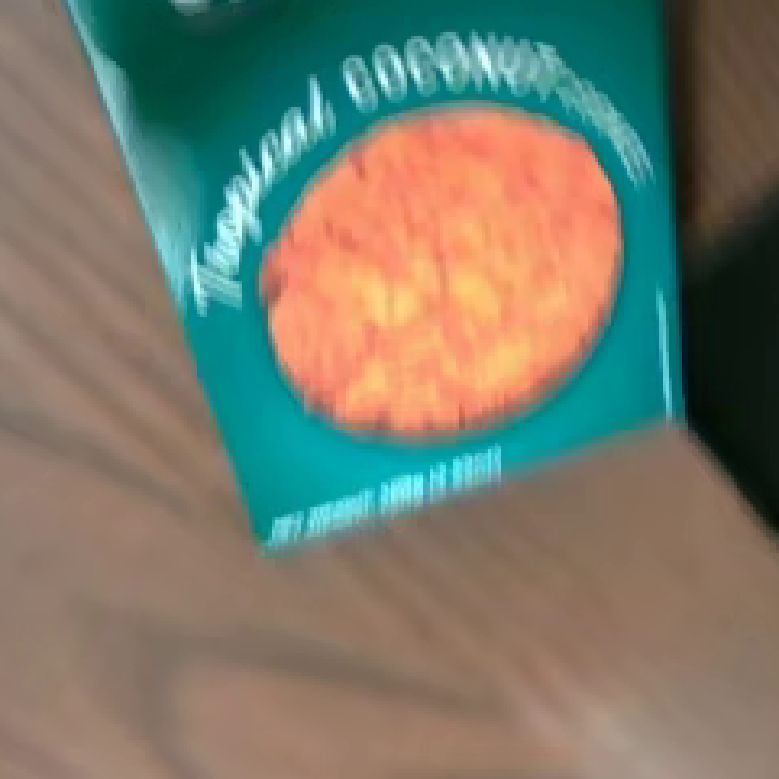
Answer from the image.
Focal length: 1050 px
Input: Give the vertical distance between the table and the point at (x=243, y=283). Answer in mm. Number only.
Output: 40
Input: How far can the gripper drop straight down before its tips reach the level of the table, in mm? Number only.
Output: 108
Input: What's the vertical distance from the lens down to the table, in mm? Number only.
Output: 172
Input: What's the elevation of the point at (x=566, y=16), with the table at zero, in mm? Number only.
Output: 40
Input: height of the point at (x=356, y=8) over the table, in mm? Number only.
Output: 41
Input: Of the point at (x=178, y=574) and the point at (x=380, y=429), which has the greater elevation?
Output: point at (x=380, y=429)
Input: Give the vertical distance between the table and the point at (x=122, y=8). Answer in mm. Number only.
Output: 40
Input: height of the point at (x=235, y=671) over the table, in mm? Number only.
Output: 0
